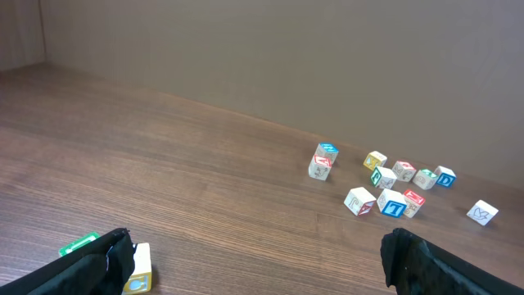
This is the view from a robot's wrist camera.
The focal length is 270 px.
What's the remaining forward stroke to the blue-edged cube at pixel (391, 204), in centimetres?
About 26.3 centimetres
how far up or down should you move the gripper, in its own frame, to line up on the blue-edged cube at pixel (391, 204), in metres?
Down by 0.189 metres
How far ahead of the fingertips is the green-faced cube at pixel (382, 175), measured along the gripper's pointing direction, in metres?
About 0.334 metres
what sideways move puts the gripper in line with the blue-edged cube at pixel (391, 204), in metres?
Right by 0.203 metres
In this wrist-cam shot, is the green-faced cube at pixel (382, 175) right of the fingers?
Yes
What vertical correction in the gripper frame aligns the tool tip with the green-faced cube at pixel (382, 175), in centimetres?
Down by 18.1 centimetres
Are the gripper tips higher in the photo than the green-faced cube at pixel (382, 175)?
No
